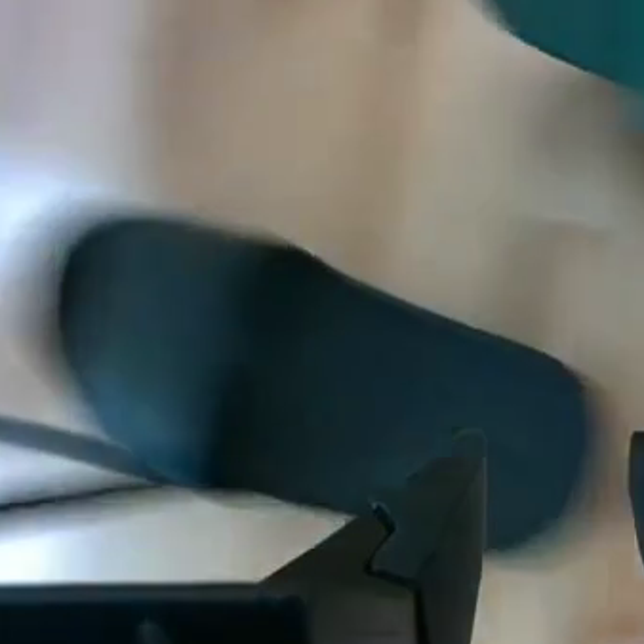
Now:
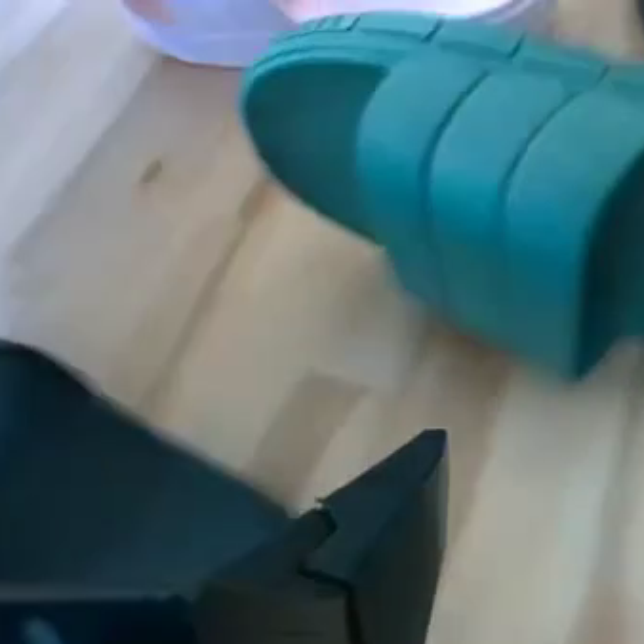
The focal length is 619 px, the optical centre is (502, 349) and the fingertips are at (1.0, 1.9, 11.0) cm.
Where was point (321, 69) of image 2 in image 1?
out of view
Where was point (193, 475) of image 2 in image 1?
[447, 339]
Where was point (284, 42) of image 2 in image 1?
out of view
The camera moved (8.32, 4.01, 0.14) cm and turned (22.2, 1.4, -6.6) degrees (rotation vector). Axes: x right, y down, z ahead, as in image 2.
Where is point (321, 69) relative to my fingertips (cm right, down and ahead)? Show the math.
Match in image 1: out of view, so can't triangulate
Depth ≈ 18.0 cm
Right of the camera = (x - centre x) · depth / focal length = (321 - 502) · 18.0 / 619 = -5.3 cm
Down from the camera = (y - centre y) · depth / focal length = (69 - 349) · 18.0 / 619 = -8.1 cm
From the fingertips = (right, down, depth) - fingertips = (-5.3, -8.1, 18.0) - (1.0, 1.9, 11.0) = (-6.3, -10.0, 7.0) cm
Between the fingers? no
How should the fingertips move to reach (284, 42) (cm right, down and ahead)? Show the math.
Match in image 1: out of view, so can't triangulate
Depth ≈ 18.5 cm
Right of the camera ≈ -6.6 cm
Down from the camera ≈ -9.3 cm
From the fingertips = (right, down, depth) - fingertips = (-6.6, -9.3, 18.5) - (1.0, 1.9, 11.0) = (-7.6, -11.2, 7.5) cm
Between the fingers? no
